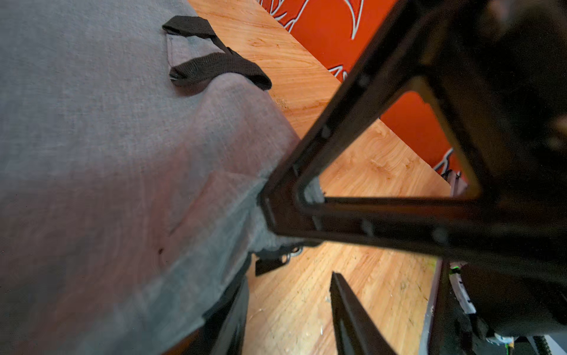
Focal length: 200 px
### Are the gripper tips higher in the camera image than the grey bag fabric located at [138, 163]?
No.

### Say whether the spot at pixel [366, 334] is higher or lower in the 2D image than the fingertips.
The spot at pixel [366, 334] is lower in the 2D image.

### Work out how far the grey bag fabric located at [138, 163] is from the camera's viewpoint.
The distance between the lens and the grey bag fabric located at [138, 163] is 0.11m.

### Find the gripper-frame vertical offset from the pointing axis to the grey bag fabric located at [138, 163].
The up/down move of the end effector in its own frame that lines it up with the grey bag fabric located at [138, 163] is 0.04m up.

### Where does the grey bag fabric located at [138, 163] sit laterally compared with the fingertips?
Taken left-right from the claw, the grey bag fabric located at [138, 163] is located 0.08m left.

